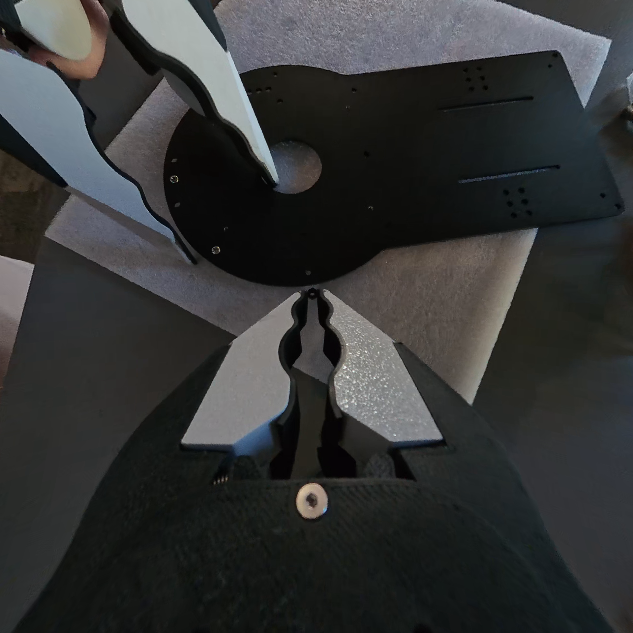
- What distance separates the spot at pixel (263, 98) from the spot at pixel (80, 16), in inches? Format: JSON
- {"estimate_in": 3.8}
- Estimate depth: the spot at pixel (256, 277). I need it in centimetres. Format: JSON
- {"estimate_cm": 15.8}
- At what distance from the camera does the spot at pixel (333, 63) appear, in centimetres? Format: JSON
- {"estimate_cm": 19.5}
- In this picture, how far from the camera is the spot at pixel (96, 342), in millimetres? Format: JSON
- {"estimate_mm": 160}
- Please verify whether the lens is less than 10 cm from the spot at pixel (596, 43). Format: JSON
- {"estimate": false}
